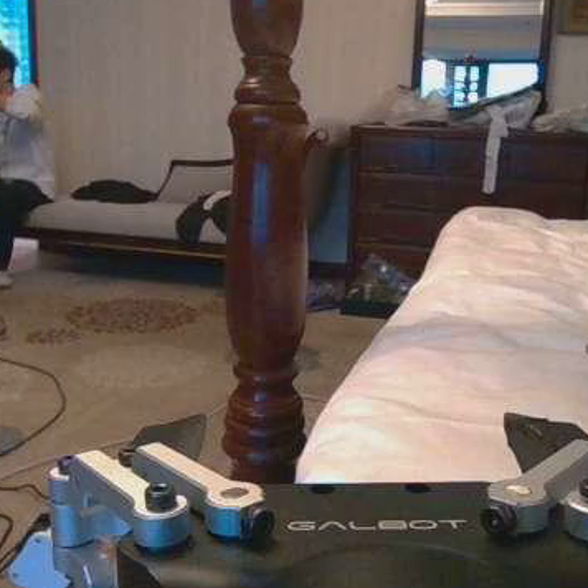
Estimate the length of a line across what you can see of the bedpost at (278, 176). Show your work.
Physical size ≈ 7.9 cm
Edges: (234, 176), (303, 177)
Apparent size = √((303 - 234)² + (177 - 176)²) = 69 px
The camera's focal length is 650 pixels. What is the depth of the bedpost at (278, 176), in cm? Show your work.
Depth = focal length · physical size / apparent size = 650 · 7.9 / 69 = 74.4 cm
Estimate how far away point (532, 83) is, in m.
3.394
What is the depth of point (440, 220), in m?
3.207
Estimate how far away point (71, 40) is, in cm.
401.3
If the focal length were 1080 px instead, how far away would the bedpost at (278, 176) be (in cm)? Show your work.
Depth = focal length · physical size / apparent size = 1080 · 7.9 / 69 = 123.7 cm
